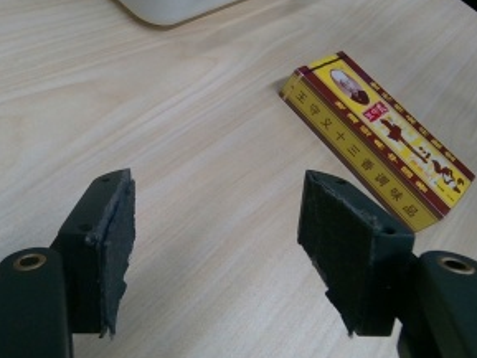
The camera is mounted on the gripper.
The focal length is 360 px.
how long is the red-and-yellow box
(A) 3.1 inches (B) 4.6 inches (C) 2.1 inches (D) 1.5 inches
B
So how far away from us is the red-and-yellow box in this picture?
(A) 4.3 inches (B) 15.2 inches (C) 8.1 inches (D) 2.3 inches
C
